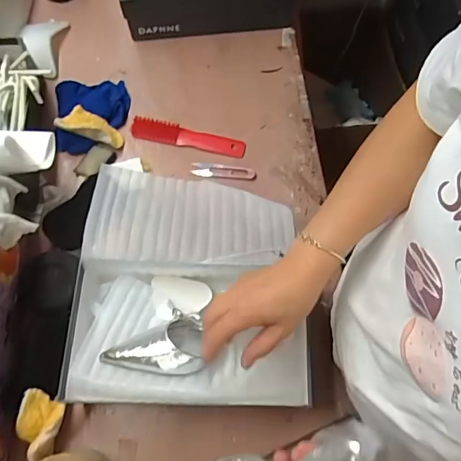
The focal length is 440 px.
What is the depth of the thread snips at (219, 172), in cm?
71.8
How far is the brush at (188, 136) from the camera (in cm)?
72.4
